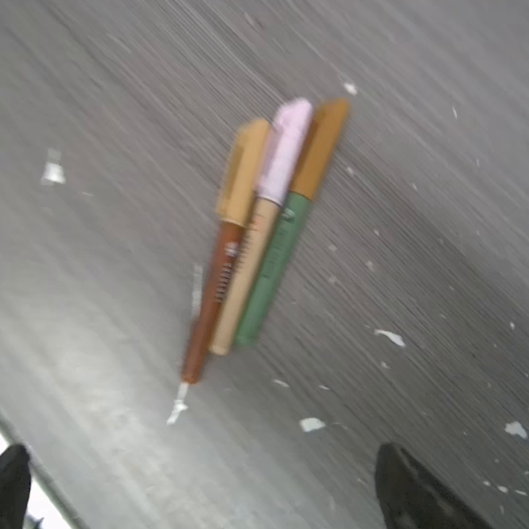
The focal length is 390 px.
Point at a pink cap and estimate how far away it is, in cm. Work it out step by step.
Position in the image: (294, 113)
Edge pixels: (265, 198), (300, 98)
Apparent size = √((300 − 265)² + (198 − 98)²) = 106 px
True size ≈ 5.8 cm
Depth = focal length × true size ÷ apparent size = 390 × 5.8 ÷ 106 = 21.3 cm
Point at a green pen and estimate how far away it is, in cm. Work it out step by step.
Position in the image: (329, 120)
Edge pixels: (249, 345), (336, 99)
Apparent size = √((336 − 249)² + (345 − 99)²) = 261 px
True size ≈ 13.5 cm
Depth = focal length × true size ÷ apparent size = 390 × 13.5 ÷ 261 = 20.2 cm
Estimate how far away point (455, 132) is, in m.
0.224
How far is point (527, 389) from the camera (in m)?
0.201
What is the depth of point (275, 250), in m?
0.205
